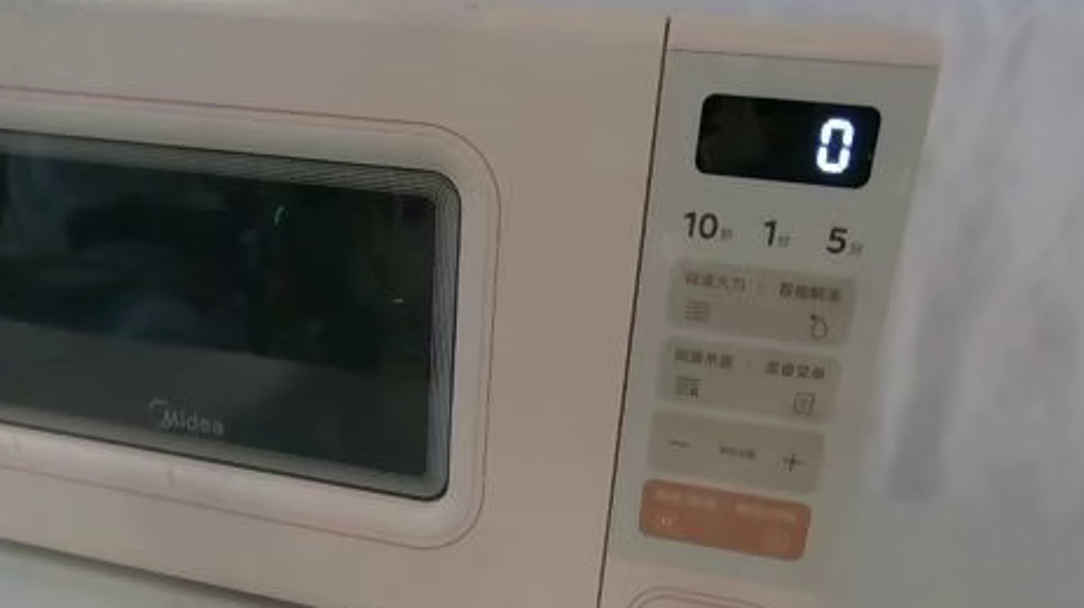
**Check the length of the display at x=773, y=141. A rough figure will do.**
The span of the display at x=773, y=141 along its longest direction is 5 centimetres.

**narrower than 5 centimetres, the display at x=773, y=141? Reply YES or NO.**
YES.

